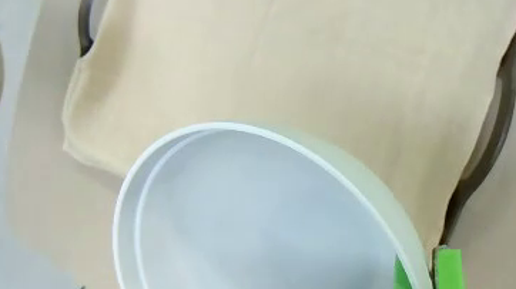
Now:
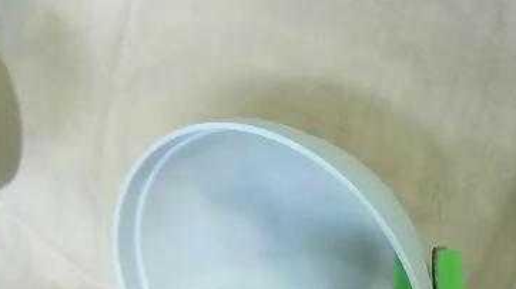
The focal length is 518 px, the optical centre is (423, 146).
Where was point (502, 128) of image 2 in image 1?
[467, 24]
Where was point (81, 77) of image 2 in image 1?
[244, 13]
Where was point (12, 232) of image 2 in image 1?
[161, 116]
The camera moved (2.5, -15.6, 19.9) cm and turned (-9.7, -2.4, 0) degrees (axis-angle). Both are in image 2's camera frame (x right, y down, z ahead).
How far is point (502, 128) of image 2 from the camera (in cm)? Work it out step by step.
Same point in image 1: (467, 24)
Lens distortion: small
Corrected for the turn = (467, 24) rotated by (9.7, 2.4, 0) degrees = (492, -74)
Shift in y = -74 - 128 = -202 px
Pixels from centre = -74 - 146 = -220 px
Depth = (focal length × move down - pixels from centre × move ahead) / shift = (518 × (-15.6) - (-220) × 19.9) / (-202) = (-8080.8 - (-4378)) / (-202) = -3702.8 / (-202) = 18.3 cm
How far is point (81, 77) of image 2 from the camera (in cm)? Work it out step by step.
Same point in image 1: (244, 13)
Lens distortion: too large to triangulate
Depth ≈ 21.1 cm
